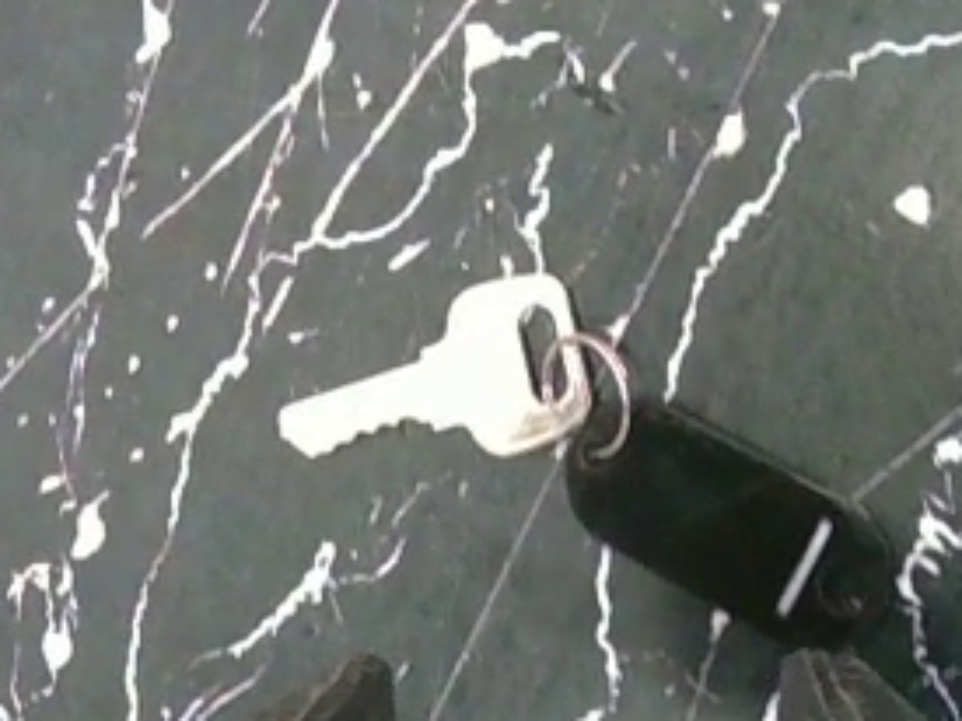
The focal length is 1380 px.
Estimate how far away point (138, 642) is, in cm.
23.2
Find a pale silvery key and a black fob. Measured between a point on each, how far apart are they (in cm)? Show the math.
Pale silvery key: pixel (428, 397), depth ≈ 20.5 cm
Black fob: pixel (725, 519), depth ≈ 19.0 cm
Offset across the image ≈ 4.7 cm
Depth offset = 20.5 - 19.0 = 1.5 cm
Total distance = √(offset across the image² + depth offset²) = √(4.7² + 1.5²) = 4.9 cm
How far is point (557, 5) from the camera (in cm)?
19.1
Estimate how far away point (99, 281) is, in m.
0.224
